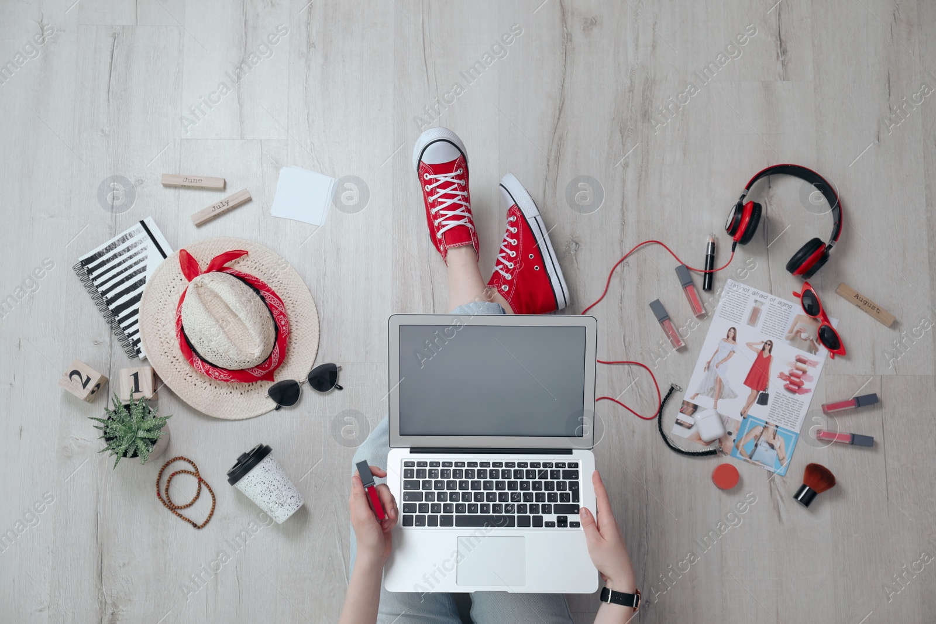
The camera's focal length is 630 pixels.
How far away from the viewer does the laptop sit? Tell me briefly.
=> Maybe 36.5 inches.
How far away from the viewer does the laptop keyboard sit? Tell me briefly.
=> Maybe 36.3 inches.
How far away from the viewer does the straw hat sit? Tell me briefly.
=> Maybe 40.2 inches.
